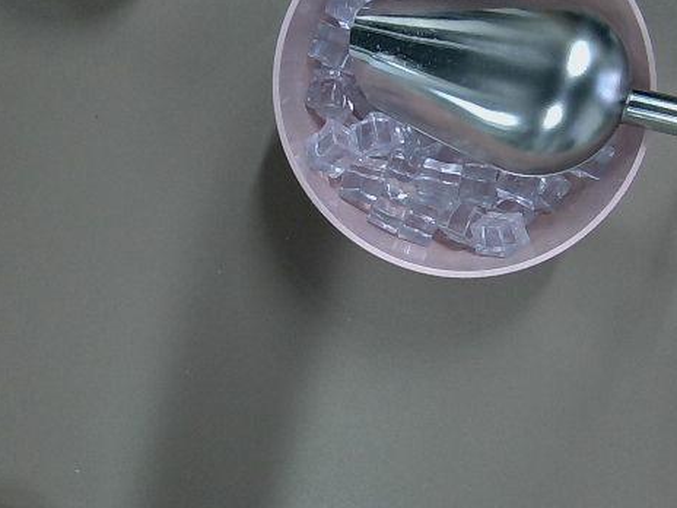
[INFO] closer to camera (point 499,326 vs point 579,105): point 579,105
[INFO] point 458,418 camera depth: 437 mm
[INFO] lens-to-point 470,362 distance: 437 mm
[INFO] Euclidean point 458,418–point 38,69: 355 mm
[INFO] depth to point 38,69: 452 mm
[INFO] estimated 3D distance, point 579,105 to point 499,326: 165 mm
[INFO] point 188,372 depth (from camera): 446 mm
